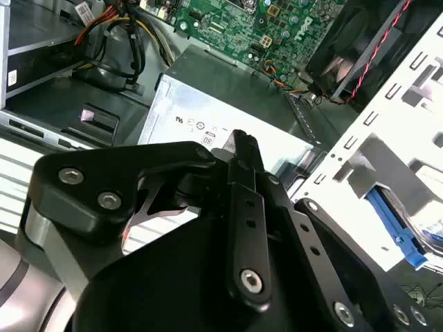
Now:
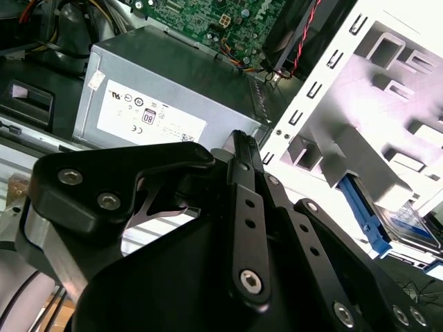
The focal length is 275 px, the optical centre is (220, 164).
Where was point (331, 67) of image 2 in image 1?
[389, 98]
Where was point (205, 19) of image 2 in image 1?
[246, 39]
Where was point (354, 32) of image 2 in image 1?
[414, 68]
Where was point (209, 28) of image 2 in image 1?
[249, 48]
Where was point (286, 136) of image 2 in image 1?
[339, 159]
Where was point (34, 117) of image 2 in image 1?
[100, 139]
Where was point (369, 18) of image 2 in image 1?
[429, 55]
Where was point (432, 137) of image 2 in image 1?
out of view
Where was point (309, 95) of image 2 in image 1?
[365, 122]
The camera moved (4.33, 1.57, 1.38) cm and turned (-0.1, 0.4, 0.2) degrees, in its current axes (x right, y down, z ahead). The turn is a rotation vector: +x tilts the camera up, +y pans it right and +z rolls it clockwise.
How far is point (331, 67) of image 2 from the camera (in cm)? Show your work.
Match in image 1: (389, 98)
Lens distortion: small
Corrected for the turn = (389, 98) rotated by (0.1, -0.4, -0.2) degrees = (386, 97)
Disparity in x = 386 - 331 = 55 px
Pixels from centre = 386 - 220 = 166 px
Depth = (focal length * move right - pixels from centre * move ahead) / disparity = (275 * 4.33 - 166 * 1.38) / 55 = (1190.75 - 229.08) / 55 = 961.67 / 55 = 17.5 cm
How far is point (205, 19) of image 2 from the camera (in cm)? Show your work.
Match in image 1: (246, 39)
Lens distortion: small
Corrected for the turn = (246, 39) rotated by (0.1, -0.4, -0.2) degrees = (244, 38)
Disparity in x = 244 - 205 = 39 px
Pixels from centre = 244 - 220 = 24 px
Depth = (focal length * move right - pixels from centre * move ahead) / disparity = (275 * 4.33 - 24 * 1.38) / 39 = (1190.75 - 33.12) / 39 = 1157.63 / 39 = 29.7 cm
